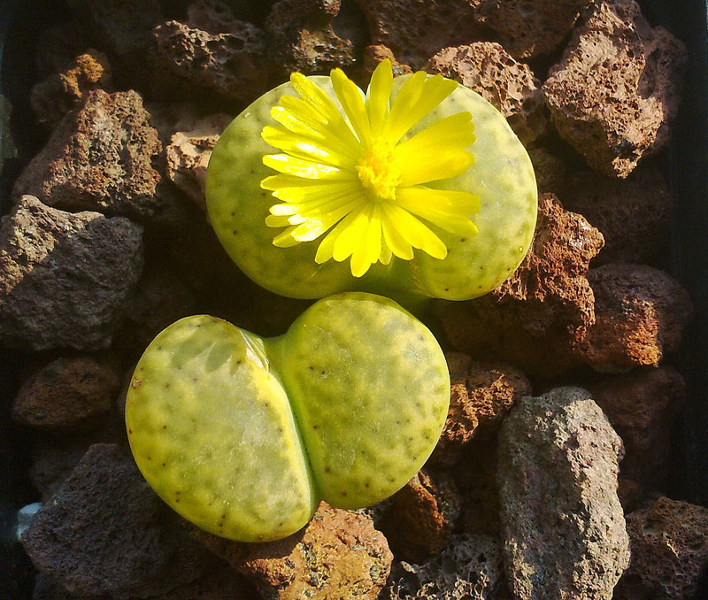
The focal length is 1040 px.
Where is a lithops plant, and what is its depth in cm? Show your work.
Pixel: (373, 188)
Edge pixels: (206, 180), (535, 196)
Apparent span = √((535 − 206)² + (196 − 180)²) = 329 px
Physical span ≈ 2.9 cm
Distance = focal length × physical span ÷ apparent span = 1040 × 2.9 ÷ 329 = 9.2 cm
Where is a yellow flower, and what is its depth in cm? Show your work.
Pixel: (367, 169)
Edge pixels: (265, 164), (463, 171)
Apparent span = √((463 − 265)² + (171 − 164)²) = 198 px
Physical span ≈ 1.7 cm
Distance = focal length × physical span ÷ apparent span = 1040 × 1.7 ÷ 198 = 8.9 cm
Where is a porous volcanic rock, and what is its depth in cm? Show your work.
Pixel: (533, 300)
Edge pixels: (488, 358), (589, 226)
Apparent span = √((589 − 488)² + (358 − 226)²) = 166 px
Physical span ≈ 1.7 cm
Distance = focal length × physical span ÷ apparent span = 1040 × 1.7 ÷ 166 = 10.7 cm
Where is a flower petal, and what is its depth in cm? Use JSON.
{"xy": [352, 104], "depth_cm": 9.0}
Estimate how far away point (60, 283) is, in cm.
10.0
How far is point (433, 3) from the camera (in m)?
0.11
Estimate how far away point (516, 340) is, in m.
0.11
